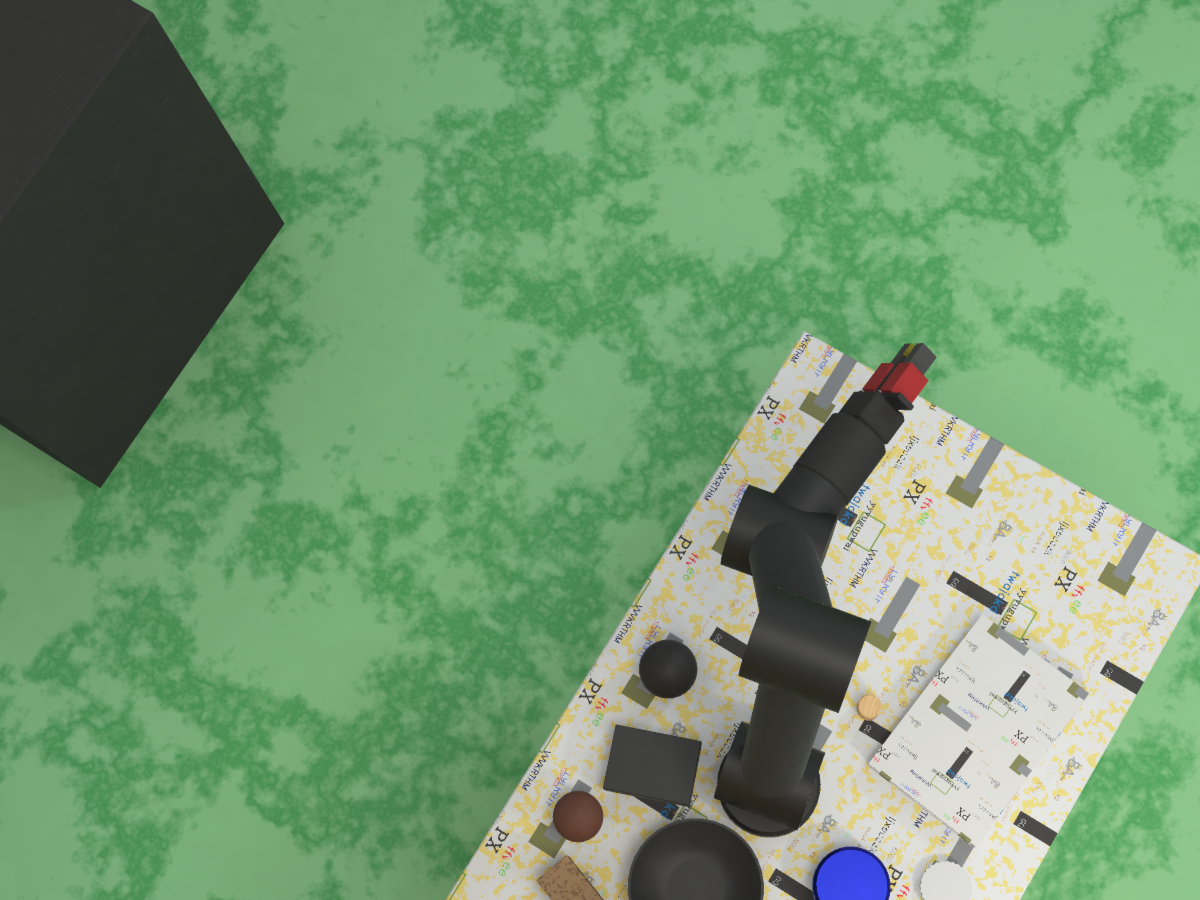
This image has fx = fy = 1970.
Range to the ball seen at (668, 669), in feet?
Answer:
7.2
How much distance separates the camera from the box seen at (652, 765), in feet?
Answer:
7.3
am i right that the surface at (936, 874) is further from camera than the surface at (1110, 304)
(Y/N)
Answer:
N.
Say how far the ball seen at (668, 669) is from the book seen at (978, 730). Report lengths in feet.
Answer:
1.2
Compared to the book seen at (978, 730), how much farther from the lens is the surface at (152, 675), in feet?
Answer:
2.6
